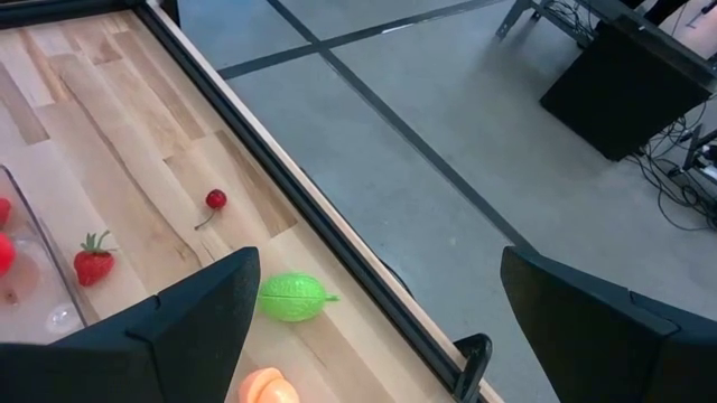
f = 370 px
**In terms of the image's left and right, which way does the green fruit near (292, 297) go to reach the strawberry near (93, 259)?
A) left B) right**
A

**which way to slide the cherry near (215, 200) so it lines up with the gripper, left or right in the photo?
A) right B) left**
A

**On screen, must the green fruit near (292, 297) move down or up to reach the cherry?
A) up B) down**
A

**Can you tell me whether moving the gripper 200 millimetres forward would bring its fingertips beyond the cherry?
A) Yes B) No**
B

